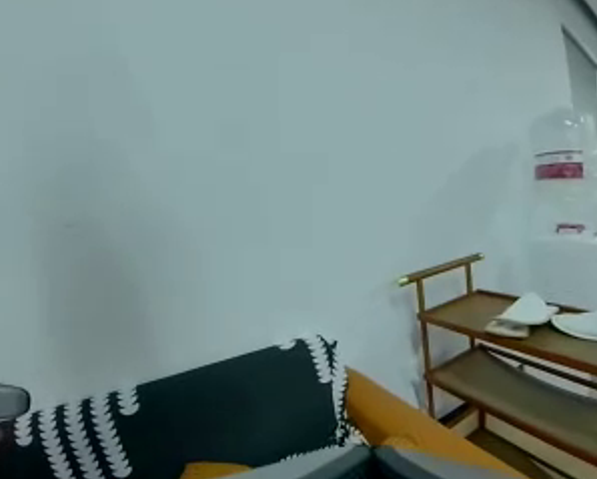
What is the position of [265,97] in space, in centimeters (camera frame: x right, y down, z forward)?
(-8.9, -34.8, 75.3)

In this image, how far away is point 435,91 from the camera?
0.95m

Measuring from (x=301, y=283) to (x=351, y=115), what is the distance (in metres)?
0.48

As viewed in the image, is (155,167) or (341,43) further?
(341,43)

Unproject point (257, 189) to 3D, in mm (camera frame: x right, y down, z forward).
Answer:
(-98, -119, 751)

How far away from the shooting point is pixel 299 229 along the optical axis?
2.592 feet

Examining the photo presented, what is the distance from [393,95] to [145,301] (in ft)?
2.86

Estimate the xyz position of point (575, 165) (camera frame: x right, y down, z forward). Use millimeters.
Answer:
(920, -310, 778)

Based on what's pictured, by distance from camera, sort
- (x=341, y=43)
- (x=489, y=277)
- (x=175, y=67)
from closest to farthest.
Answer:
(x=175, y=67)
(x=341, y=43)
(x=489, y=277)

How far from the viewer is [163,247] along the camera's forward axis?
676 millimetres

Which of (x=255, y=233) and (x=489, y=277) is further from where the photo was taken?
(x=489, y=277)

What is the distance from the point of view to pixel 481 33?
1048mm

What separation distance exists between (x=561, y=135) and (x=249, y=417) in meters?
1.33

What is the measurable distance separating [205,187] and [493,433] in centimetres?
126.8

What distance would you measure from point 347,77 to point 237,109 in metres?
0.33

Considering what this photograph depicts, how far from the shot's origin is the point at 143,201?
661 millimetres

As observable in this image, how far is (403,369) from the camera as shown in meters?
0.92

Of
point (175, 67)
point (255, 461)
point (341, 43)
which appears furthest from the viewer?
point (341, 43)

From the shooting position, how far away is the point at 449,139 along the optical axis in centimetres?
97.7

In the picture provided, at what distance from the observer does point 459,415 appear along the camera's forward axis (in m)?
0.94

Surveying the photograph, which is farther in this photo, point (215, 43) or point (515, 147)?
point (515, 147)

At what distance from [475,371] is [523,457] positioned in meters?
0.41

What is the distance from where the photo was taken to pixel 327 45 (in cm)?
80.7
